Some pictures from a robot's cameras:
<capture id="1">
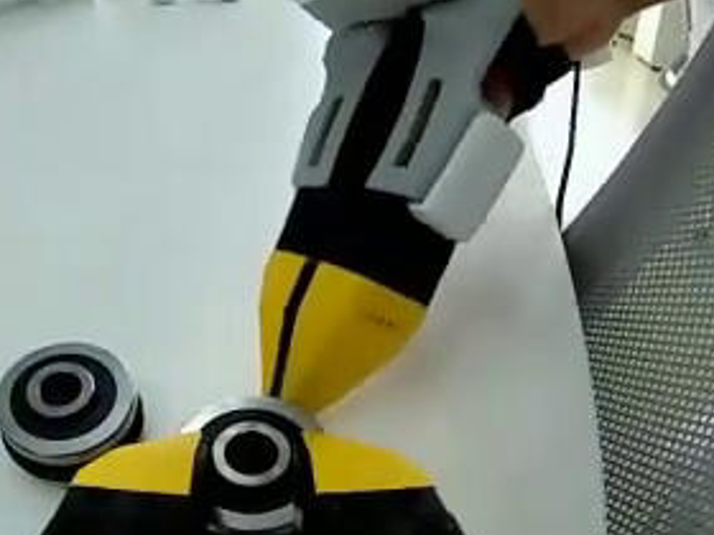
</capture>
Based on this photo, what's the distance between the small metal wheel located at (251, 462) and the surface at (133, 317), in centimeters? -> 8.1 cm.
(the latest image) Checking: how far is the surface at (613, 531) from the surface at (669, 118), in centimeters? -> 17.8 cm.
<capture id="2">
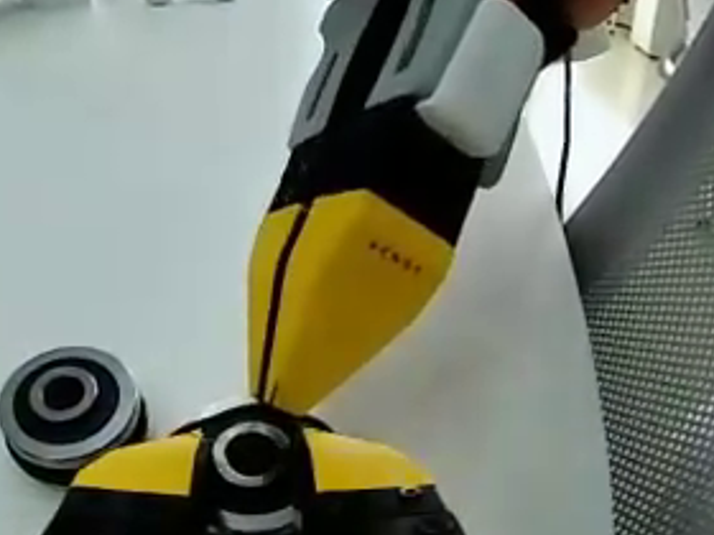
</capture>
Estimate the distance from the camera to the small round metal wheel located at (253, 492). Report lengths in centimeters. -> 12.0 cm.
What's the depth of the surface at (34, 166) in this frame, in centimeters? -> 25.9 cm.
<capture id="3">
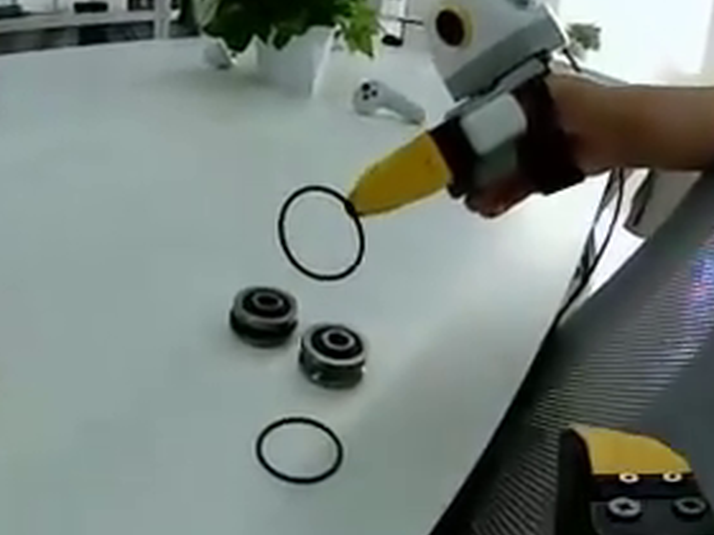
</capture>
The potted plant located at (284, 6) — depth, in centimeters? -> 85.8 cm.
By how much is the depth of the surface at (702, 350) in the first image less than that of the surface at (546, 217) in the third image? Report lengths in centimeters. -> 44.6 cm.
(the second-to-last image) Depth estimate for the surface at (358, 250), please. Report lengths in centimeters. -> 10.7 cm.
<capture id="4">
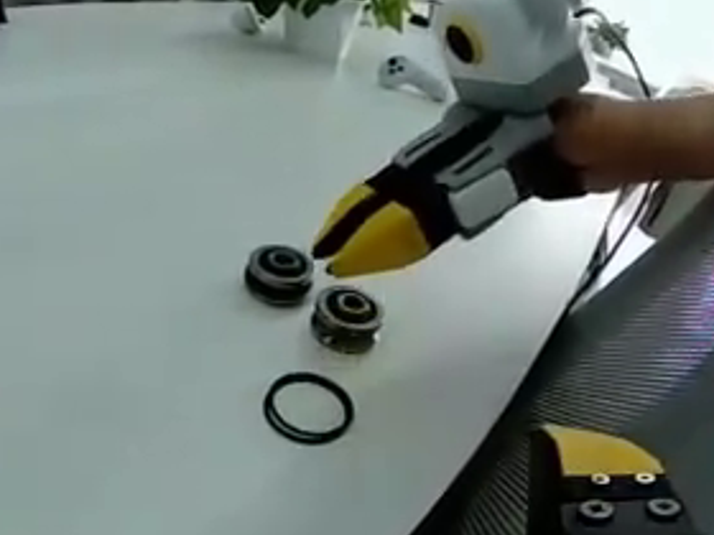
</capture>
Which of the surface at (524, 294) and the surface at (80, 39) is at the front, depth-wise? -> The surface at (524, 294).
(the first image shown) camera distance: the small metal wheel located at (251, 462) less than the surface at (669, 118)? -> Yes.
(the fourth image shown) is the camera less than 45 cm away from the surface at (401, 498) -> Yes.
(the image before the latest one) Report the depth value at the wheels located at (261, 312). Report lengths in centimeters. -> 33.2 cm.
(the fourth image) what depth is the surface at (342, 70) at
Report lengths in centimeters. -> 91.2 cm.
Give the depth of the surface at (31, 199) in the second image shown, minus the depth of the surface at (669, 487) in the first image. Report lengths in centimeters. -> 8.9 cm.
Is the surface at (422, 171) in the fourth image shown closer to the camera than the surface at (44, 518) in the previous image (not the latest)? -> No.
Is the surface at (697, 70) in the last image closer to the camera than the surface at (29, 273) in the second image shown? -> No.
